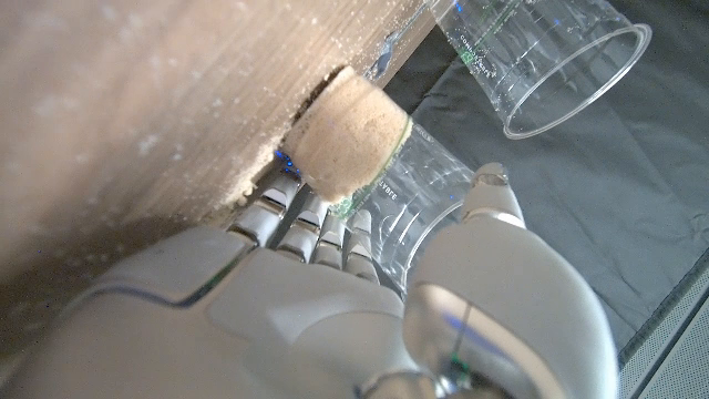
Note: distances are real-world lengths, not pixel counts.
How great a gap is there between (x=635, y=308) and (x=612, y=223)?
19.6 cm

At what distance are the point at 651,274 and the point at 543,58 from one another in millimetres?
699

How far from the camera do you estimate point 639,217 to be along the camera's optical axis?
0.548 metres

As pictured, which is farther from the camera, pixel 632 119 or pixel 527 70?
pixel 632 119

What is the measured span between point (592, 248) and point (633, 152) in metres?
0.212

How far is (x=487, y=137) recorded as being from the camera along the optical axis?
50.2 cm

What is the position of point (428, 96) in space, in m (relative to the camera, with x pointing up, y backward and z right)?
(0.202, -0.483, 0.136)

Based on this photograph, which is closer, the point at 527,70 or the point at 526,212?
the point at 527,70

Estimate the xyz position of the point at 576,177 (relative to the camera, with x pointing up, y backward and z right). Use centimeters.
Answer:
(6.0, -52.8, 46.8)

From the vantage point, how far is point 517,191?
1.688ft

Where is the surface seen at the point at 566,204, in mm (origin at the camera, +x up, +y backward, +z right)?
(8, -529, 447)

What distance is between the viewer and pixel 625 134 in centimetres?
53.2

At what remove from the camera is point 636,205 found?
545 millimetres

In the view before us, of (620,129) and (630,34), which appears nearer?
(630,34)

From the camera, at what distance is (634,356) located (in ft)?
1.857

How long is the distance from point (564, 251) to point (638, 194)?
20.5cm

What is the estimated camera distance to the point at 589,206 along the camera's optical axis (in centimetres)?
53.5

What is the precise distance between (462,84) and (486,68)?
332 millimetres

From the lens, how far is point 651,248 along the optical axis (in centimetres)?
55.5

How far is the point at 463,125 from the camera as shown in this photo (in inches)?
19.42

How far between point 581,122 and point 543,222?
21.0 cm
